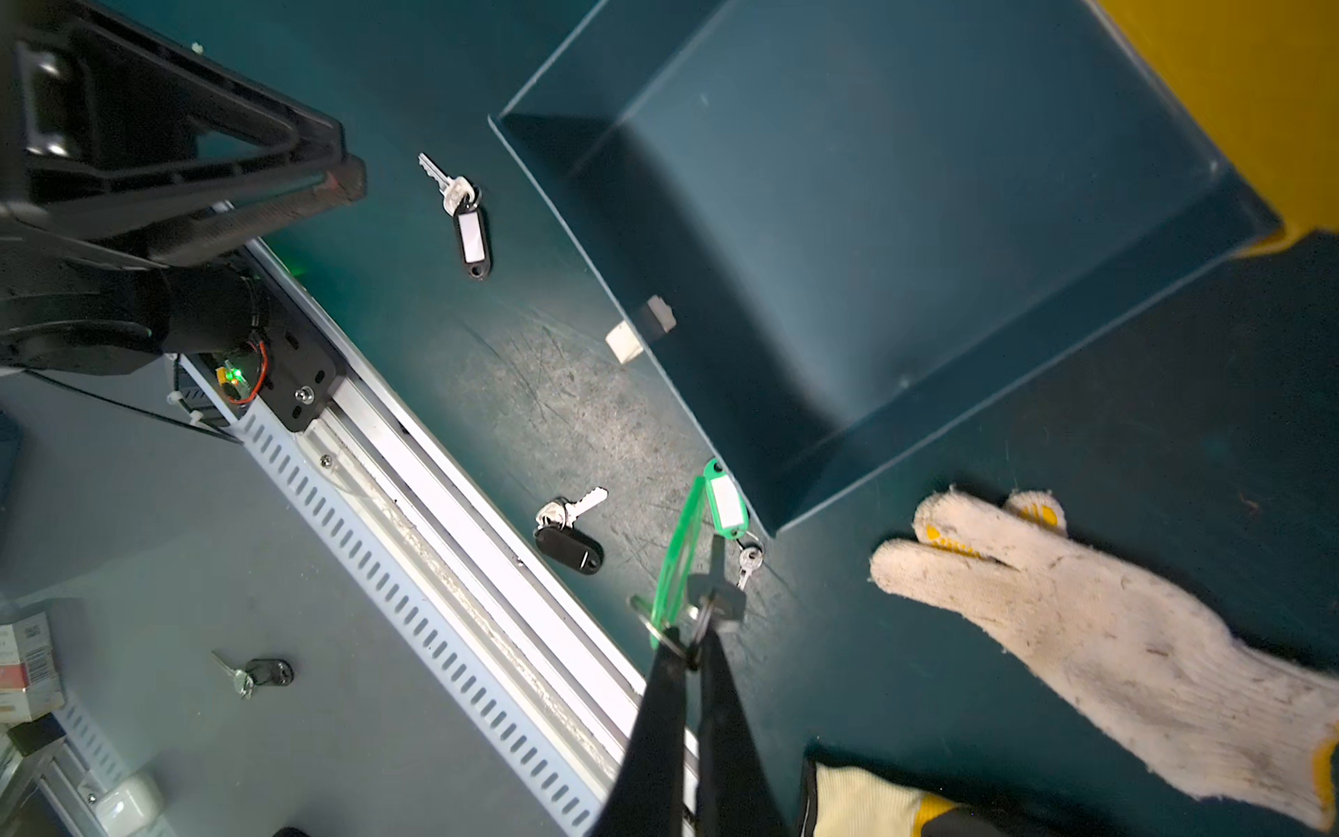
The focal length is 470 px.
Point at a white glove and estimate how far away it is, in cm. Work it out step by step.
Location: (1224, 716)
Edge pixels: (1085, 716), (1170, 583)
Apparent size = √((1170 - 1085)² + (716 - 583)²) = 158 px
True size ≈ 7.9 cm
Depth = focal length · true size / apparent size = 470 · 7.9 / 158 = 23.5 cm
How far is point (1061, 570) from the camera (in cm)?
25.2
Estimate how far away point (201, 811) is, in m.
0.43
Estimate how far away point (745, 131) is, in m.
0.26
